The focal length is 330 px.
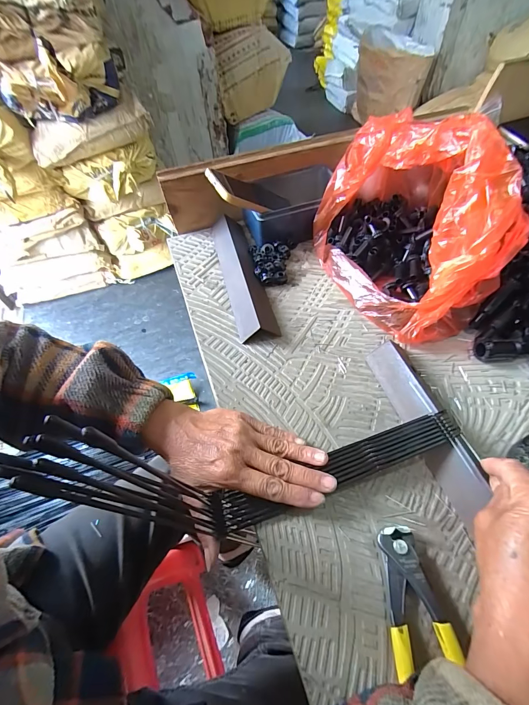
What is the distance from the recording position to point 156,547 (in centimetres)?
49.1

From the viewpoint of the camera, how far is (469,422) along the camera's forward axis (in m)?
0.34

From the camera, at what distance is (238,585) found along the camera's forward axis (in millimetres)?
915

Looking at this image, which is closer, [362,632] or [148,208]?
[362,632]

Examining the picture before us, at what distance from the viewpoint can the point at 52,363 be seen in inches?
12.54

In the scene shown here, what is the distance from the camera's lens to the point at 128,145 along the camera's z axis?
4.387ft

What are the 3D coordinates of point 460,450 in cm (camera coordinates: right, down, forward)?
(17.2, 8.6, 29.7)

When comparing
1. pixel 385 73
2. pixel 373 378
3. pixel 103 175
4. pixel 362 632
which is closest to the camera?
pixel 362 632

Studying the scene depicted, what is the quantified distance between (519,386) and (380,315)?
161 millimetres

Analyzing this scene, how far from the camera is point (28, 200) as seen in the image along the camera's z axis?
1325mm

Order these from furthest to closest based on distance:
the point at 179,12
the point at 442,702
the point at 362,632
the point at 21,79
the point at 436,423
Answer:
the point at 179,12 → the point at 21,79 → the point at 436,423 → the point at 362,632 → the point at 442,702

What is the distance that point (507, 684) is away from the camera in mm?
173

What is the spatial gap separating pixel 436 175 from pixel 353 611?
50.7 cm

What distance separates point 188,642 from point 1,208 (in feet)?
5.40

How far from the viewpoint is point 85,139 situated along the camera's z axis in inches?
48.86

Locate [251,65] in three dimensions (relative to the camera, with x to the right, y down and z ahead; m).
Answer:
(-0.076, -1.611, 1.812)

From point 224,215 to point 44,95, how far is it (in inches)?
43.54

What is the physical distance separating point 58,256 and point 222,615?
5.104 ft

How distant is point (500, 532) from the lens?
210 mm

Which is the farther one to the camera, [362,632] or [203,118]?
[203,118]

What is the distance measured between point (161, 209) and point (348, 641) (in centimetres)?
172.2

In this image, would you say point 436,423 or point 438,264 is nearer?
point 436,423

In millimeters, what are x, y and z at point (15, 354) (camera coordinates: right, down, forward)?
(-232, 1, 308)
